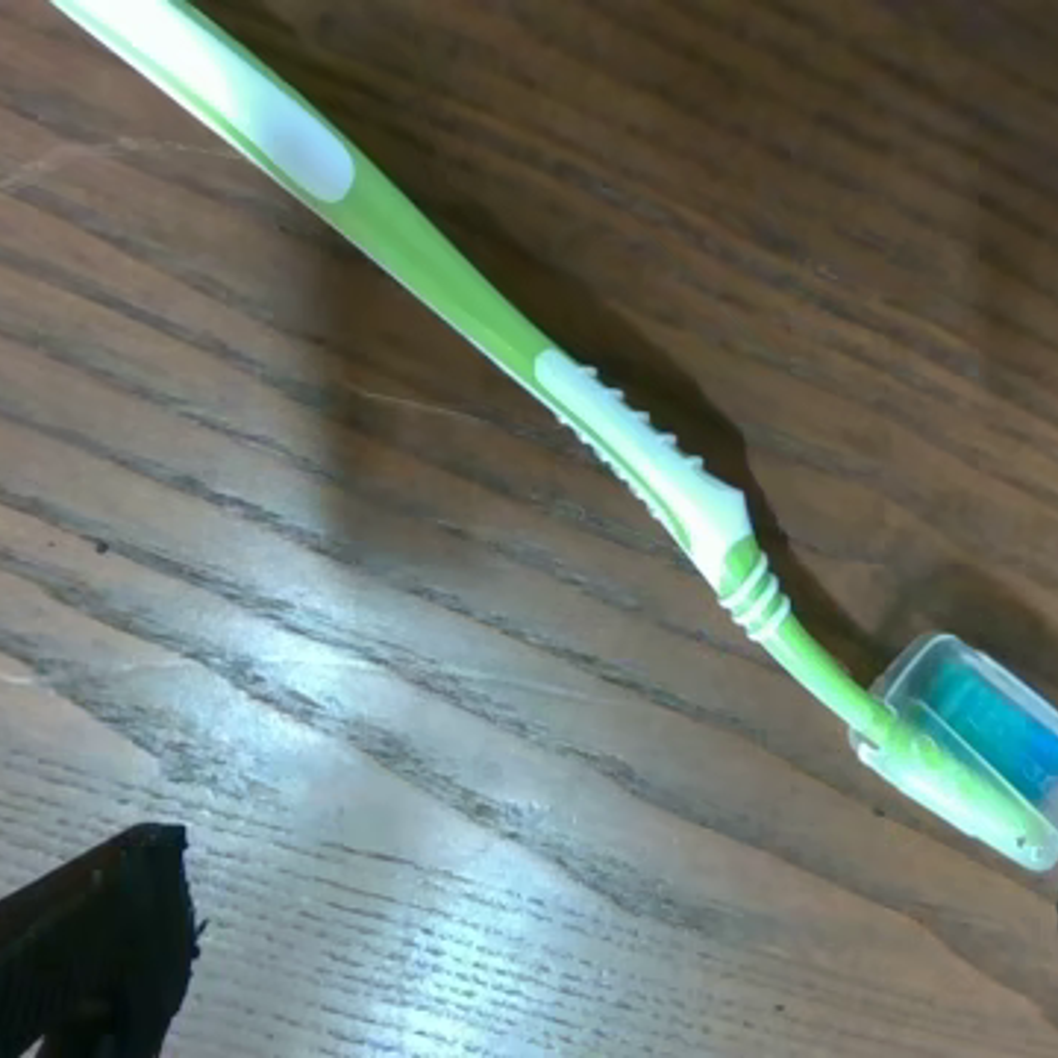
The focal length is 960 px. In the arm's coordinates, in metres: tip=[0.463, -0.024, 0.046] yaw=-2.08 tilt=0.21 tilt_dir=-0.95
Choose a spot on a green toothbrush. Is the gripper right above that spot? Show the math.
Green toothbrush: at (174, 45)
Spot straight below the gripper: (572, 653)
Error right in the picture ≈ -0.049 m
Error up in the picture ≈ 0.084 m
Picture right, in the arm's axes = (cos(yaw), sin(yaw)) = (cos(-2.08), sin(-2.08)) = (-0.487, -0.873)
Picture up, in the arm's axes = (-sin(yaw), cos(yaw)) = (0.873, -0.487)
Move = error right × picture right + error up × picture up = -0.049 × (-0.487, -0.873) + 0.084 × (0.873, -0.487) = (0.097, 0.002) m
New position = tip + move = (0.463, -0.024) + (0.097, 0.002) = (0.560, -0.022) m
Distance to move = √(0.097² + 0.002²) = 0.097 m
Lined up (within 0.02 m)? 0.097 ≥ 0.02, so no
